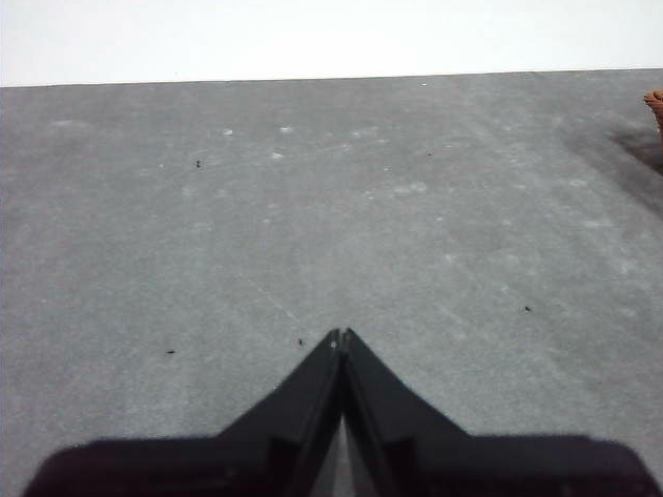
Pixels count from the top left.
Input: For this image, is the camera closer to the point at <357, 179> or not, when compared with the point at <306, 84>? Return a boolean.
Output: True
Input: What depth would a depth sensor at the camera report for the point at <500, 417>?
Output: 23.8 cm.
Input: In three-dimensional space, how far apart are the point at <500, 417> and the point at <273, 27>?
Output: 60.0 cm.
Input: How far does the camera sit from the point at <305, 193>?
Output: 42.2 cm.
